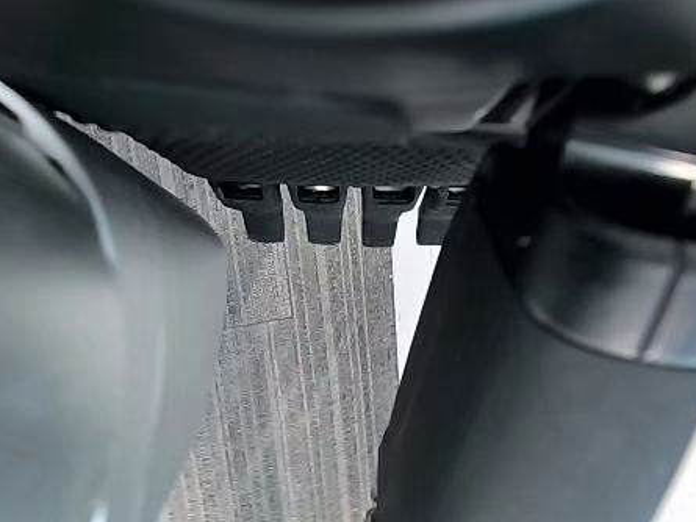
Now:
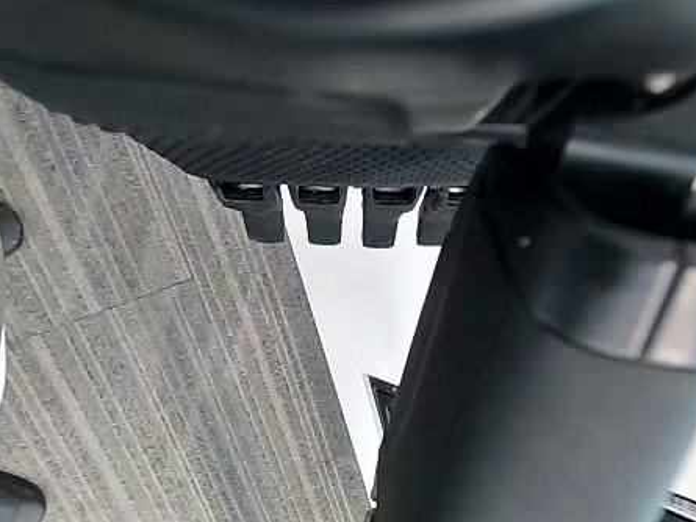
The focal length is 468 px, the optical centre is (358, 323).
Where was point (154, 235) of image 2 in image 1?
[266, 267]
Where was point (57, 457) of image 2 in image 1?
hidden
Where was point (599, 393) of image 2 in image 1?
on the gripper
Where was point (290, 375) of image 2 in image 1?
[361, 436]
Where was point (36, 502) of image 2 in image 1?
hidden
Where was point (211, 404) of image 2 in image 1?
[277, 449]
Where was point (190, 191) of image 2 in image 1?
hidden
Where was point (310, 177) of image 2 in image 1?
on the gripper
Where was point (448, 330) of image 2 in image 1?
on the gripper
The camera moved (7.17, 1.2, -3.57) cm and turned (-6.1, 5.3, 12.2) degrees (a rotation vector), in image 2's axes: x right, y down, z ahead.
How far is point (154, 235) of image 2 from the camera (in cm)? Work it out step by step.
Same point in image 1: (266, 267)
Lens distortion: small
Without the rotation = (266, 267) rotated by (6.1, -5.3, -12.2) degrees = (203, 240)
Disparity in x = 203 - 154 = 49 px
Pixels from centre = 203 - 358 = -155 px
Depth = (focal length * move right - pixels from centre * move ahead) / disparity = (468 * 7.17 - (-155) * (-3.57)) / 49 = (3355.56 - 553.35) / 49 = 2802.21 / 49 = 57.2 cm
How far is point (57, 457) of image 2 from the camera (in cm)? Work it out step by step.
Same point in image 1: hidden, so can't triangulate
Depth ≈ 55.6 cm
